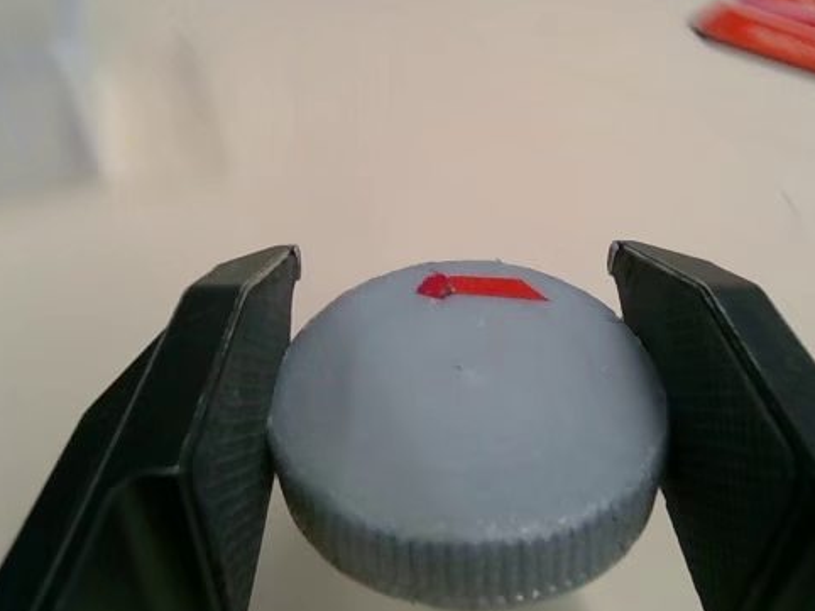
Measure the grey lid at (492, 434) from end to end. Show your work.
Actual size ~ 4.5 cm
Edges: (269, 434), (667, 434)
Apparent size = 667 - 269 = 398 px
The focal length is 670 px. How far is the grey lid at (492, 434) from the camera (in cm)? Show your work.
Depth = focal length * actual size / apparent size = 670 * 4.5 / 398 = 7.6 cm
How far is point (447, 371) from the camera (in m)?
0.08
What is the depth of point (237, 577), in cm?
6.5
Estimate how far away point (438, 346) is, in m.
0.08
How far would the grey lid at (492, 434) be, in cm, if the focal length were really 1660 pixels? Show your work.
Depth = focal length * actual size / apparent size = 1660 * 4.5 / 398 = 18.8 cm
